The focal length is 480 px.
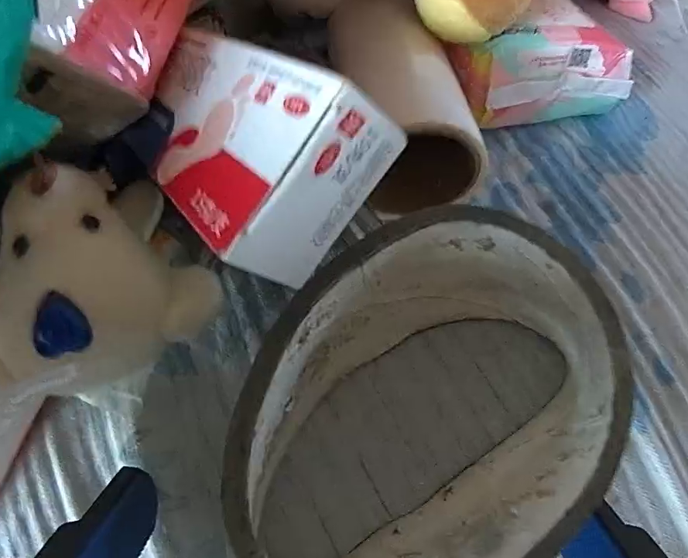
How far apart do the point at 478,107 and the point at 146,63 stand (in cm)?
11.9

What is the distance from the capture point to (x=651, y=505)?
10.8cm

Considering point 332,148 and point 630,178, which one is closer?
point 332,148

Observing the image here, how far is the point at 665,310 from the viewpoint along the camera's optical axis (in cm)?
14.1

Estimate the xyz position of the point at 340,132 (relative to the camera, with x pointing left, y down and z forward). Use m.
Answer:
(0.001, -0.030, 0.094)

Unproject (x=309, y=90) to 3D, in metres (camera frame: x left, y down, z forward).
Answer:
(0.007, -0.040, 0.094)

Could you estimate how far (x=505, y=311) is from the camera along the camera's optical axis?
0.137 m

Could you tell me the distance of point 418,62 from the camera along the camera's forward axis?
0.489 ft

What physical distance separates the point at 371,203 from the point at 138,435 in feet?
0.355

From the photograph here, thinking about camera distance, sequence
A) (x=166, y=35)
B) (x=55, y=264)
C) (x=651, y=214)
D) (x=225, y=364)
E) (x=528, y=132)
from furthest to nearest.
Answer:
(x=528, y=132) → (x=651, y=214) → (x=225, y=364) → (x=166, y=35) → (x=55, y=264)

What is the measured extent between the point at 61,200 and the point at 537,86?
0.550 ft

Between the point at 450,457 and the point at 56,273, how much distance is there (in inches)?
4.34

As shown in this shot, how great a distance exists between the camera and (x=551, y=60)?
15.9 centimetres

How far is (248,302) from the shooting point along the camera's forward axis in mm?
151

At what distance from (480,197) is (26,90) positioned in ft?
0.490

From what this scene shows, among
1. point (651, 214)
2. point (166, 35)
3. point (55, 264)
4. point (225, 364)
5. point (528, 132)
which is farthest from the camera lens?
point (528, 132)

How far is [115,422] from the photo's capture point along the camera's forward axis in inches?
5.20

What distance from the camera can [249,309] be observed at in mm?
149

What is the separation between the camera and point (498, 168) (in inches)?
6.95

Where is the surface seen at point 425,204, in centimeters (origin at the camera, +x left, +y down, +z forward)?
(-2.7, -2.6, 16.0)

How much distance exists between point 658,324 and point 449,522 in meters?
0.101

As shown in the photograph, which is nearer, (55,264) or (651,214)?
(55,264)

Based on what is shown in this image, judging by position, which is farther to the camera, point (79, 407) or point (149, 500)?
point (79, 407)
